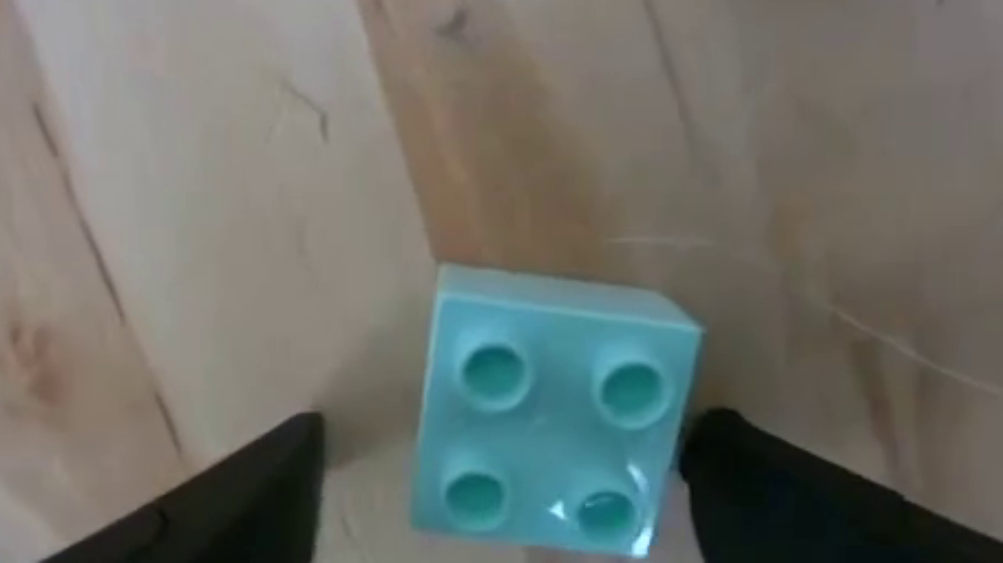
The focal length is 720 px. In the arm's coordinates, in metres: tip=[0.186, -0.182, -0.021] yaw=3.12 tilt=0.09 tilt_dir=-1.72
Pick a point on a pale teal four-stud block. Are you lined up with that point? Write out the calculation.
Pale teal four-stud block: pixel (553, 413)
Where the gripper would land: (509, 437)
Gap right in the image ≈ 0.003 m
Gap up in the image ≈ 0.016 m
Image right, in the arm's axes = (cos(yaw), sin(yaw)) = (cos(3.12), sin(3.12)) = (-1.000, 0.022)
Image up, in the arm's axes = (-sin(yaw), cos(yaw)) = (-0.022, -1.000)
Move = gap right · image right + gap up · image up = 0.003 · (-1.000, 0.022) + 0.016 · (-0.022, -1.000) = (-0.003, -0.016) m
Target = tip + move = (0.186, -0.182) + (-0.003, -0.016) = (0.183, -0.198) m
Length of the move = √((-0.003)² + (-0.016)²) = 0.016 m
Lined up (within 0.02 m)? 0.016 < 0.02, so yes
